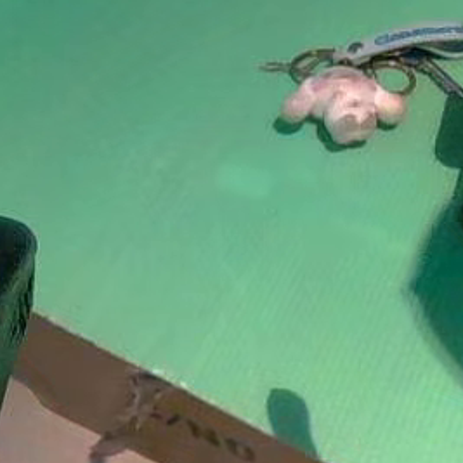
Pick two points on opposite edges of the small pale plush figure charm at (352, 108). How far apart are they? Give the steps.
Actual size: about 4.4 cm
Opposite edges: (298, 85), (390, 124)
Apparent size = sqrt((390 - 298)^2 + (124 - 85)^2) = 100 px
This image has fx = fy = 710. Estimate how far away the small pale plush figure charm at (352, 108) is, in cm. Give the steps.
Distance = focal length * actual size / apparent size = 710 * 4.4 / 100 = 31.2 cm
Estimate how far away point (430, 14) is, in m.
0.356
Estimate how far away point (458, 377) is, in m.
0.250
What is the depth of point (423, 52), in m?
0.344
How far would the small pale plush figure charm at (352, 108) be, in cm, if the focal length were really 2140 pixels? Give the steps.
Distance = focal length * actual size / apparent size = 2140 * 4.4 / 100 = 94.2 cm
